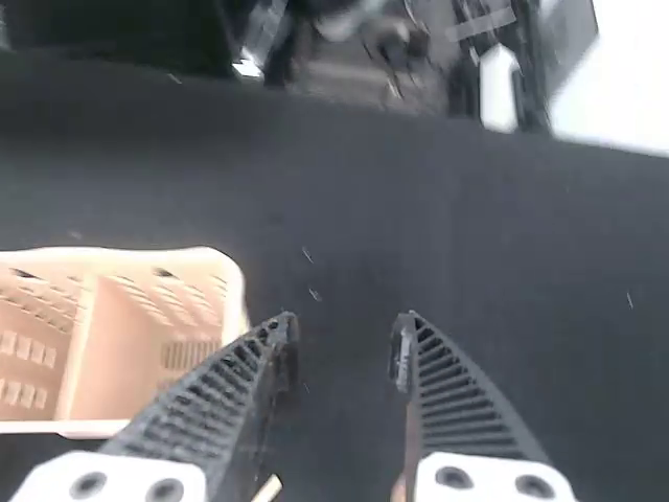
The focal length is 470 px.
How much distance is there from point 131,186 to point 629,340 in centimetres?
41.4

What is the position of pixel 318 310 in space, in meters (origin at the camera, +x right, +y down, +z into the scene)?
(-0.021, 0.045, 0.359)

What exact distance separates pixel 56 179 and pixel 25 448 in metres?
0.20

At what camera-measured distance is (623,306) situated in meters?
0.38

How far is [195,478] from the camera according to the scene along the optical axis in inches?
2.90

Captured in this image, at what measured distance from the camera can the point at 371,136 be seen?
0.42m

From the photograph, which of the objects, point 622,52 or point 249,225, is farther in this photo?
point 622,52

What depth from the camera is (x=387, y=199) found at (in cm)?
39.7

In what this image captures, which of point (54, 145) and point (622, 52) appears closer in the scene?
point (54, 145)

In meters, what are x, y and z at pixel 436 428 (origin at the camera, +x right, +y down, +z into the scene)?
(0.017, 0.034, 0.090)

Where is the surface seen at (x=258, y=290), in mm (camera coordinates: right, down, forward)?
(-67, 30, 362)

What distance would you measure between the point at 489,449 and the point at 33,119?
0.45 metres

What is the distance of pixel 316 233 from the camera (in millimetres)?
382

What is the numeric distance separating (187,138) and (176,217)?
0.07 meters

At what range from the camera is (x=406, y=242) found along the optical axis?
0.38 m

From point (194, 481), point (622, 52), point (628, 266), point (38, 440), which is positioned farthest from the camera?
point (622, 52)

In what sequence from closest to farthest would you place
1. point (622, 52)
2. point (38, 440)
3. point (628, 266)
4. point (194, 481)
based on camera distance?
point (194, 481), point (38, 440), point (628, 266), point (622, 52)

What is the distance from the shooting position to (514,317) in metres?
0.37

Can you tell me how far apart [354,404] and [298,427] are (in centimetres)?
4.2

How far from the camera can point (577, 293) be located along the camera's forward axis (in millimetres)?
378

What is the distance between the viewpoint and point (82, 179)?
0.39 metres

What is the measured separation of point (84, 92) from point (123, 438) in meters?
0.42
